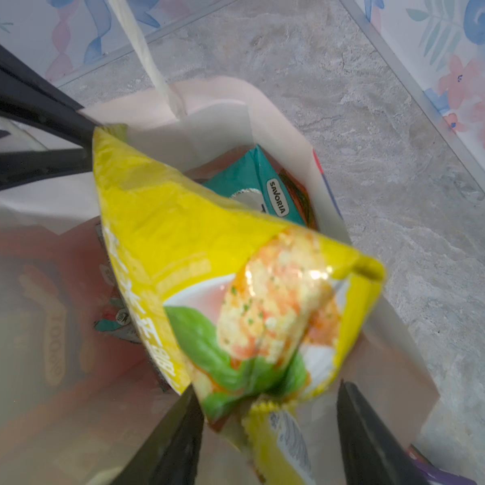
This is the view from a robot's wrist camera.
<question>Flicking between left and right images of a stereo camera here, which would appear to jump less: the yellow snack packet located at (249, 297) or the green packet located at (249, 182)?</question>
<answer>the green packet</answer>
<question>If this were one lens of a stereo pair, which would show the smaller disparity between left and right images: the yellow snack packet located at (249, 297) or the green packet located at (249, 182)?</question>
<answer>the green packet</answer>
